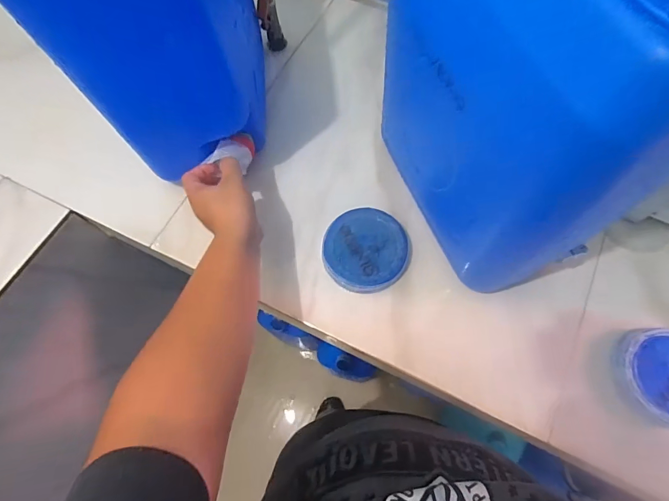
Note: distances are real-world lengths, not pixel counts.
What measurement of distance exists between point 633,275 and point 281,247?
1.671 feet

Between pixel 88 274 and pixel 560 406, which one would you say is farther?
pixel 88 274

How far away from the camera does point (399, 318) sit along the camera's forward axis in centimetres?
52.3

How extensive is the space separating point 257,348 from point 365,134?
990mm

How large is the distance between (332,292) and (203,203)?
0.205 m

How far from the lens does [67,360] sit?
2.508 feet

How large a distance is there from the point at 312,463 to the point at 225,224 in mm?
271

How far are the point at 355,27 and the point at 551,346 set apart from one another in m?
0.641

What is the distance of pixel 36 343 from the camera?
686 millimetres

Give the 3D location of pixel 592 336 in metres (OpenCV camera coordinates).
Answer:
(0.346, 0.115, 0.487)

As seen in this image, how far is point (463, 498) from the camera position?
0.291m

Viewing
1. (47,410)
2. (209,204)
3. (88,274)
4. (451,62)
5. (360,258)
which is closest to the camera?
(451,62)

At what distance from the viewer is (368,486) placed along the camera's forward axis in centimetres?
31.7

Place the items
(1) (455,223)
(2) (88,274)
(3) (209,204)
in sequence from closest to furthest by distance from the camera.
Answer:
(1) (455,223)
(3) (209,204)
(2) (88,274)

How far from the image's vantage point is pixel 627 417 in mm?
458

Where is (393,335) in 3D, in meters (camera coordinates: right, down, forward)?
(0.082, 0.115, 0.515)

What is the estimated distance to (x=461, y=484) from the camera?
29.8 cm

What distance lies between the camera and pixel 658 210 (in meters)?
0.494

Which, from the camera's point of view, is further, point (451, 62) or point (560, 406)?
point (560, 406)

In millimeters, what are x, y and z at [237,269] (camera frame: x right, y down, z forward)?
(-102, 20, 425)

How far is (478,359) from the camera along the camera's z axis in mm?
510

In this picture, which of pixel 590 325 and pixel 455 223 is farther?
pixel 590 325

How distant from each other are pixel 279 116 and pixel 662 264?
623 millimetres
